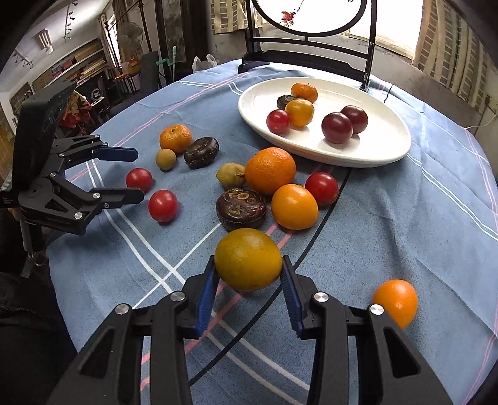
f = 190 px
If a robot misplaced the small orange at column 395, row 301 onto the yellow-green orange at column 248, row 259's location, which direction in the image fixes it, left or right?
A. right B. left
A.
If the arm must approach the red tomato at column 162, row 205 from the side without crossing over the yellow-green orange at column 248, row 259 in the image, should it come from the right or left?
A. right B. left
B.
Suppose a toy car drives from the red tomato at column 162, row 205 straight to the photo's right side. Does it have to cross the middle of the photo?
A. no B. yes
B.
